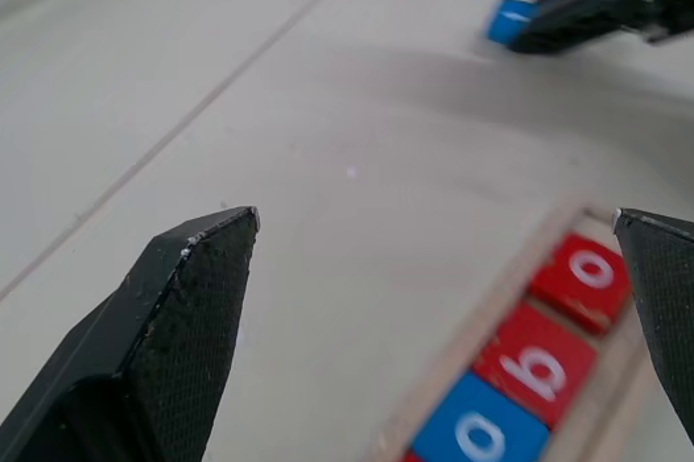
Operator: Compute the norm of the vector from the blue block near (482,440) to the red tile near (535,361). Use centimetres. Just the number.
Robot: 3.1
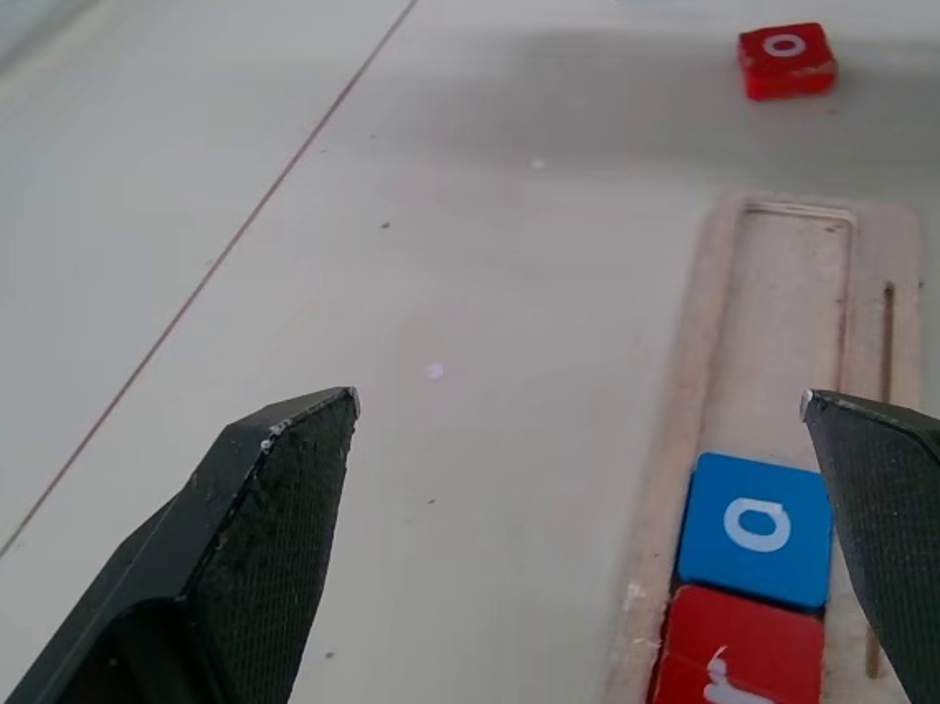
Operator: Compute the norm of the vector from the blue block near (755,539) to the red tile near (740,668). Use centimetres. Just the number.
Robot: 2.8
